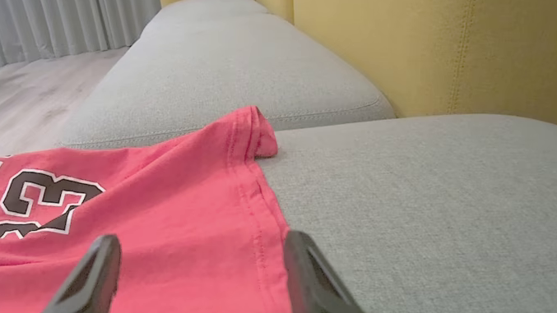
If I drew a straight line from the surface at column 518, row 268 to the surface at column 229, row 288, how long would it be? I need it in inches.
6.3
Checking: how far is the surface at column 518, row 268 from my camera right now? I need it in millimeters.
245
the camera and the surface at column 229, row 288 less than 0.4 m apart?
yes
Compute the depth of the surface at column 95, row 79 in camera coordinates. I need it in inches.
99.9
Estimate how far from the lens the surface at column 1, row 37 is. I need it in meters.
3.371
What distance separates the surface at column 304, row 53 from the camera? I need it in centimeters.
87.6
